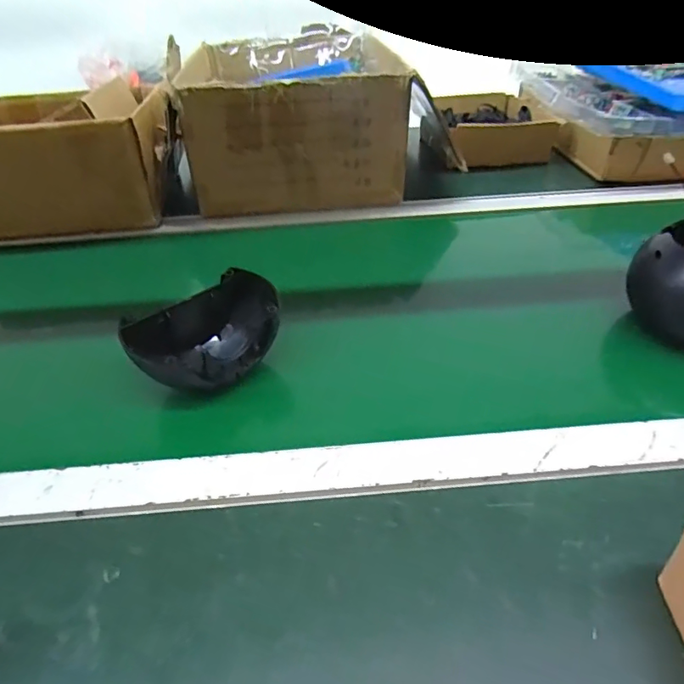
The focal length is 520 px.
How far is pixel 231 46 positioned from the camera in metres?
0.978

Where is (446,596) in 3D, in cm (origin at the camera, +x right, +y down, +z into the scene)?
(6.3, 15.2, 31.1)

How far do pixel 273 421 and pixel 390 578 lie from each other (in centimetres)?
24.6

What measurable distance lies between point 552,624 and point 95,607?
0.267 meters

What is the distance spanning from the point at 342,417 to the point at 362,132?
0.379 m

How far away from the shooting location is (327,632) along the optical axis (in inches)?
11.62

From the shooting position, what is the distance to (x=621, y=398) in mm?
554

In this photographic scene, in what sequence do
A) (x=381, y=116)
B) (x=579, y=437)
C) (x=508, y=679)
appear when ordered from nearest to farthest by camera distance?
(x=508, y=679)
(x=579, y=437)
(x=381, y=116)

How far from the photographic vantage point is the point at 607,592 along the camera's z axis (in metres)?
0.305

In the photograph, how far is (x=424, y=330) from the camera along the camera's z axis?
58.5 centimetres

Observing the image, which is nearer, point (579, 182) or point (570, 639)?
point (570, 639)

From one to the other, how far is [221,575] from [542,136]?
79.2 centimetres

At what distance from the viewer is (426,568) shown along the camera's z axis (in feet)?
1.061

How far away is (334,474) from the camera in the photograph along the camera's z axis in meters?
0.381

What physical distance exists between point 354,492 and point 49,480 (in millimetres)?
227

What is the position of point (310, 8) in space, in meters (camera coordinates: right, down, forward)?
(-0.137, -1.435, 2.233)

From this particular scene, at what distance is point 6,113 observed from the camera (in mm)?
821

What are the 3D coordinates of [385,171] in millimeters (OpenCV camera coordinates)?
(61, -236, 718)

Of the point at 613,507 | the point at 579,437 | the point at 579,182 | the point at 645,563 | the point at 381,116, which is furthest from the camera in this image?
the point at 579,182

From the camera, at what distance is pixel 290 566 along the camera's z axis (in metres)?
0.326

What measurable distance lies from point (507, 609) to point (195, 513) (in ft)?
0.693

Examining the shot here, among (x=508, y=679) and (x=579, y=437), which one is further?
(x=579, y=437)

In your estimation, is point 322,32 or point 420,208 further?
point 322,32
